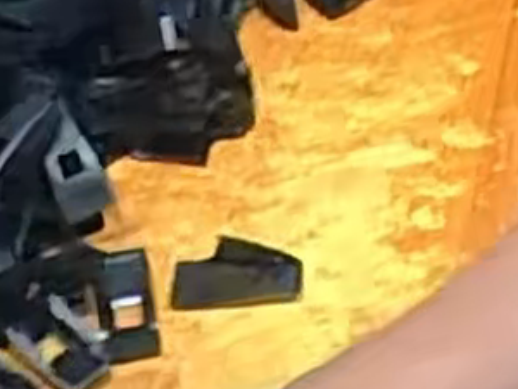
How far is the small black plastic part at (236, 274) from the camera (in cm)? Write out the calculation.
Opposite edges: (173, 277), (302, 267)
Real size ≈ 4.1 cm
Size in the image = sqrt((302 - 173)^2 + (277 - 267)^2) = 129 px
Focal length ≈ 1290 px
Depth = focal length * real size / size in the image = 1290 * 4.1 / 129 = 41.0 cm
